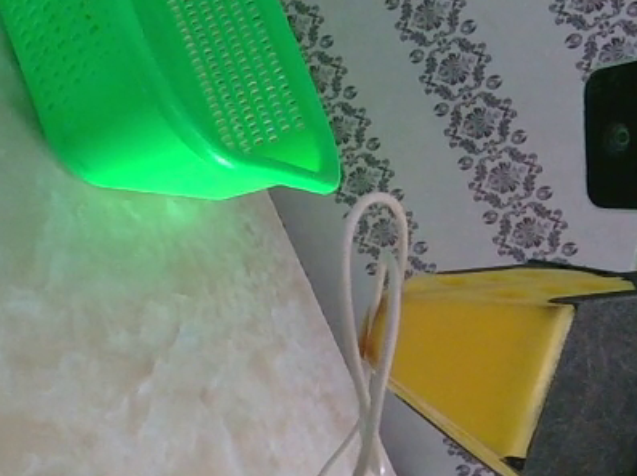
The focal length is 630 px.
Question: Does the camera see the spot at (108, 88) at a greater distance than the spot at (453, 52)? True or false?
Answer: false

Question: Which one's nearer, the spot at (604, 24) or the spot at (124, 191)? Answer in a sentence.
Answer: The spot at (604, 24) and the spot at (124, 191) differ in depth, and the closer of them is the spot at (124, 191).

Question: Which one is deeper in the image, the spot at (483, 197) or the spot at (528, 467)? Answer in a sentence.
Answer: Of the spot at (528, 467) and the spot at (483, 197), the one farther from the camera is the spot at (483, 197).

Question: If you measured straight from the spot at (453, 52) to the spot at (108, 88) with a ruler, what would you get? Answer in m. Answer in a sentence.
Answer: Measured point to point, the spot at (453, 52) and the spot at (108, 88) are 0.421 metres apart.

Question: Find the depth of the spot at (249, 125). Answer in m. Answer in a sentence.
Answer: The depth of the spot at (249, 125) is 0.531 metres.

